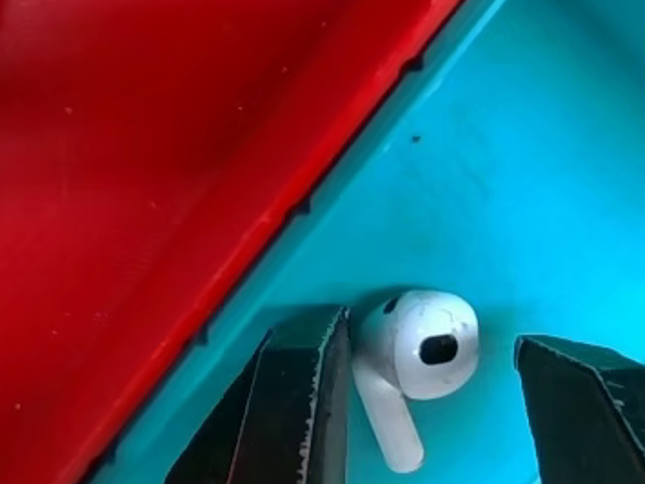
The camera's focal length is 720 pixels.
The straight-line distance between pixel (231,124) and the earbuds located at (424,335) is 1.4 inches.
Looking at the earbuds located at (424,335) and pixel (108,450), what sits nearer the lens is pixel (108,450).
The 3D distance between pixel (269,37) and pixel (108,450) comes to 1.9 inches.
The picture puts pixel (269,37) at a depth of 3.4 inches.
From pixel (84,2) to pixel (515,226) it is 2.3 inches.
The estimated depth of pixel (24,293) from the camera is 3.7 inches.
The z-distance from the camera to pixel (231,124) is 3.5 inches.
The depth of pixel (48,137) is 3.5 inches.
